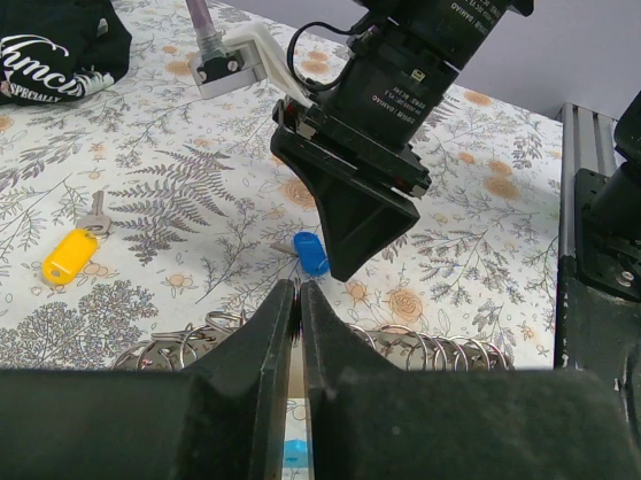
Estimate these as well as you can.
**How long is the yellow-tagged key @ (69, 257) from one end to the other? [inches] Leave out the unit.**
1.8

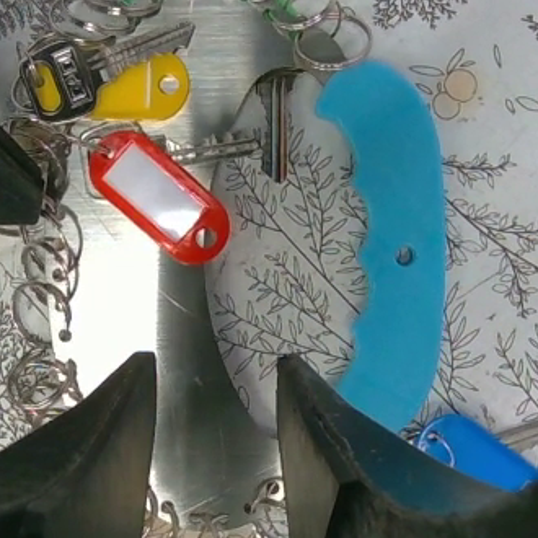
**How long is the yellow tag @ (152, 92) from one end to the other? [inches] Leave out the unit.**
1.0

